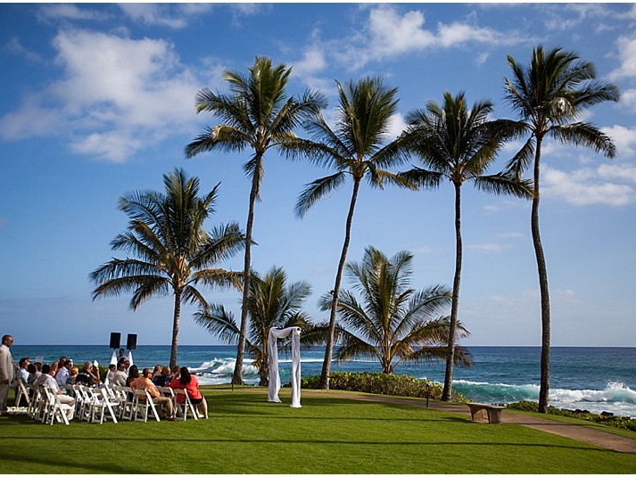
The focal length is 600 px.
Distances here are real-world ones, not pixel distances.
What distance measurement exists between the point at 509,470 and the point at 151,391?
7.42 m

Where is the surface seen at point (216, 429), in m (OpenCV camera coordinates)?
(-2.01, 3.76, 11.87)

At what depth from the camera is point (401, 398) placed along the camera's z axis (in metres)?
20.6

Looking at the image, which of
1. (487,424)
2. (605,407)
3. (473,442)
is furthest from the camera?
(605,407)

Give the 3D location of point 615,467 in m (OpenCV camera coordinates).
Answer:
(4.85, 3.74, 9.97)

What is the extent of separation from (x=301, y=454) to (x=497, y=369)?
58.8 meters

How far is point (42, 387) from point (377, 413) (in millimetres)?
8095

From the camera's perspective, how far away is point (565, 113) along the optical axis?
18.3m

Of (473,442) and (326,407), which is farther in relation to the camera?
(326,407)

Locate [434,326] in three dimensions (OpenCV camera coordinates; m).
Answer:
(4.74, 3.59, 24.67)

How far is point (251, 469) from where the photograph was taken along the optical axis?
849 centimetres

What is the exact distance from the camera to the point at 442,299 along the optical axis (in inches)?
987

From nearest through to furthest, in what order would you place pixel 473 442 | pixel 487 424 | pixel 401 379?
pixel 473 442
pixel 487 424
pixel 401 379

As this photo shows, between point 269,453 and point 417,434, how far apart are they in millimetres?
3832

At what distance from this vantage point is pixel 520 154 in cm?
1995

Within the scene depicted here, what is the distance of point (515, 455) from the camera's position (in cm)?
1050

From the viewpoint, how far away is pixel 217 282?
79.5 feet

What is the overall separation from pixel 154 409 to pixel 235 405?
384 cm

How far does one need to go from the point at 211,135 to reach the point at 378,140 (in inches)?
243

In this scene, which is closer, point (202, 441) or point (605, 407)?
point (202, 441)

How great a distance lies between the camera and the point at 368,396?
20157 mm

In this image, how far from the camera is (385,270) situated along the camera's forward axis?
82.2 feet

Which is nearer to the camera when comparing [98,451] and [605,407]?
[98,451]
